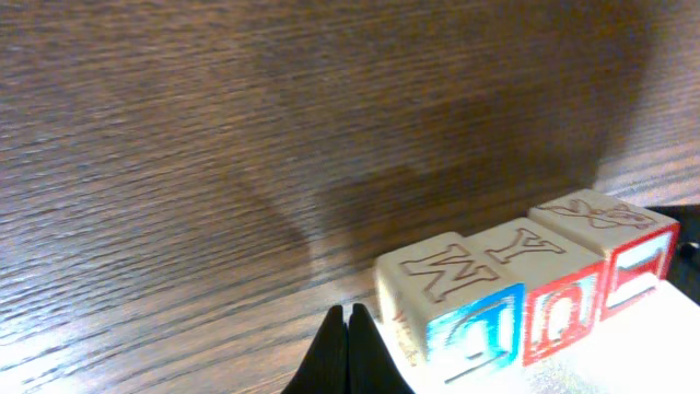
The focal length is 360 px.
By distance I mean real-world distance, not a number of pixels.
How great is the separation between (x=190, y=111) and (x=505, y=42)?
8.6 centimetres

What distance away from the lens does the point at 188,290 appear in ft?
0.305

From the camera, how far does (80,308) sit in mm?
85

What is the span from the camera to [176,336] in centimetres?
9.6

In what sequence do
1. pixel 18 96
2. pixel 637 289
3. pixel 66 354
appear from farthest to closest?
pixel 637 289 > pixel 66 354 > pixel 18 96

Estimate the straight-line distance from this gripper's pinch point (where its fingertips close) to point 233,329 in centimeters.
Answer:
3.4

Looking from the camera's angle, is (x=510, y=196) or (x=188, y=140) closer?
(x=188, y=140)

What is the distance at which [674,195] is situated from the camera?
0.518 feet

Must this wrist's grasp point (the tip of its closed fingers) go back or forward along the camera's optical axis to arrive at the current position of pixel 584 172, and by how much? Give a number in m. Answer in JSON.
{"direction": "forward", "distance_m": 0.036}

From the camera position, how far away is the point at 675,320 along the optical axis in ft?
0.665

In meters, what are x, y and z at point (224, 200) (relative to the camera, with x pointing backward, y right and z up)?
(-0.088, -0.031, -0.001)

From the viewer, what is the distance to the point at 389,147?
9.9 centimetres

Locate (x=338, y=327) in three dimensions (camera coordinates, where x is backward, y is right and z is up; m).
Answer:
(-0.079, -0.003, -0.029)

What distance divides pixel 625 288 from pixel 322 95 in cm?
11.2

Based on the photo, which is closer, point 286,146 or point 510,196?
point 286,146

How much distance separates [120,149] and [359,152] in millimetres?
56

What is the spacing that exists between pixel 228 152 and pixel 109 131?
2.4 cm

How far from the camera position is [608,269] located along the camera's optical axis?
105 mm

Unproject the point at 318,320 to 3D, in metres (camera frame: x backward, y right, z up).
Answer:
(-0.112, -0.010, -0.038)

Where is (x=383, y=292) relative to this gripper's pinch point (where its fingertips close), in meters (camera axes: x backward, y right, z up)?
(-0.016, 0.011, 0.004)

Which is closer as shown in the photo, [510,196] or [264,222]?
[264,222]

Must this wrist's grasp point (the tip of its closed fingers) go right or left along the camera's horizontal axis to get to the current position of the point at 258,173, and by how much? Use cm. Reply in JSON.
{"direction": "left", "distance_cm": 2.2}

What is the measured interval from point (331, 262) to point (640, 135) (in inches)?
5.05

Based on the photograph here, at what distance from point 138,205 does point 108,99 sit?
24mm

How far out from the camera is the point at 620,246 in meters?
0.104

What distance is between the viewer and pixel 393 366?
6.5 centimetres

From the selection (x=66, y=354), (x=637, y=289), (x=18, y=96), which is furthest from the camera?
(x=637, y=289)
